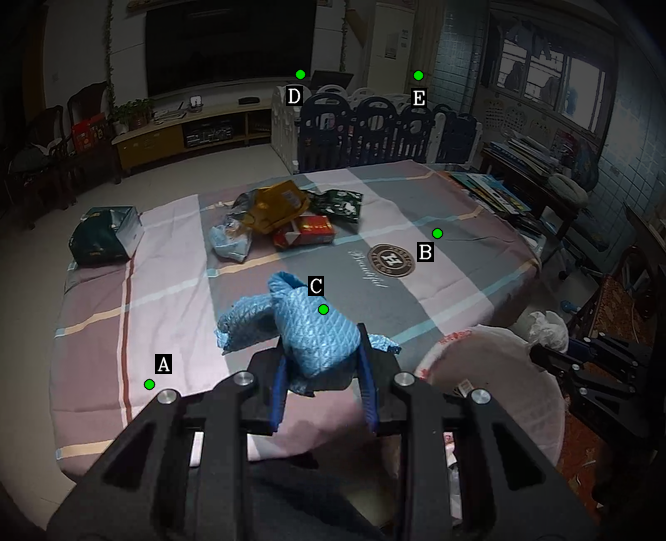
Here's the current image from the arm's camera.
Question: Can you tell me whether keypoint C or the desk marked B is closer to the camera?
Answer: Keypoint C.

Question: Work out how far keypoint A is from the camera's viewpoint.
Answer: Approximately 23.5 cm.

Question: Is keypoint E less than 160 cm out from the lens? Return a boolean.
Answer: False

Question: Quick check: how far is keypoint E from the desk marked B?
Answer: Approximately 284.0 cm.

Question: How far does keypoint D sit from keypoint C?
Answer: Approximately 290.8 cm.

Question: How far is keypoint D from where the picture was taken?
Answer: Approximately 214.0 cm.

